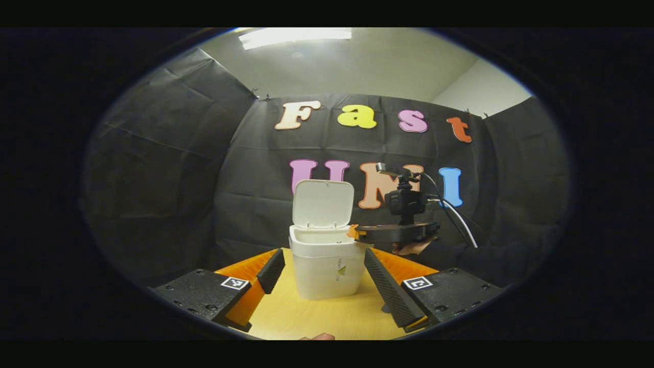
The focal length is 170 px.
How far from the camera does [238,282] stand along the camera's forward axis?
68 mm

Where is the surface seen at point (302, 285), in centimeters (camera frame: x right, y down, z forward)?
(-6.4, 29.2, 33.8)

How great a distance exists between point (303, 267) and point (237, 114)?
1047 millimetres

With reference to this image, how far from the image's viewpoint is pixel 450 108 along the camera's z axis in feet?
2.333

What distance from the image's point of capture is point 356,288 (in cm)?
37.6

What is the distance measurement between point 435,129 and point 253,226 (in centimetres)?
125.1

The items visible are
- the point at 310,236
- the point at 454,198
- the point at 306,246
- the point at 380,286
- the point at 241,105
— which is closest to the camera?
the point at 380,286

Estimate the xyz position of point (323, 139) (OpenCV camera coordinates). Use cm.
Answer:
(-2.1, -29.4, 86.3)

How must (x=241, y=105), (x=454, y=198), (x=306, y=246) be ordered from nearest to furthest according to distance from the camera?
1. (x=306, y=246)
2. (x=454, y=198)
3. (x=241, y=105)

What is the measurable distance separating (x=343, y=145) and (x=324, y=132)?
14.5 centimetres

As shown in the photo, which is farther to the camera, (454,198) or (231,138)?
(231,138)

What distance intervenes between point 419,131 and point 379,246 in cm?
78.9

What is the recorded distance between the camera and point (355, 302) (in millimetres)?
341

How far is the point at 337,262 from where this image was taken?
1.093 ft

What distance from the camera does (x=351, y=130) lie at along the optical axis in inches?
33.75

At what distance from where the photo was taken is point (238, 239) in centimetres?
76.7

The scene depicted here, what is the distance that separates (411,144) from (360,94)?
51.4 cm

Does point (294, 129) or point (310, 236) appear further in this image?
point (294, 129)

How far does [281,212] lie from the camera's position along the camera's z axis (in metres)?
0.804

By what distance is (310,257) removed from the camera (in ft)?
1.034

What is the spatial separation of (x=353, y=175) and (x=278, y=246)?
0.580 meters

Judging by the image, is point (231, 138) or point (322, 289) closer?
point (322, 289)

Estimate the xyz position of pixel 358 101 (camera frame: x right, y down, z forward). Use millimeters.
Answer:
(206, -614, 895)
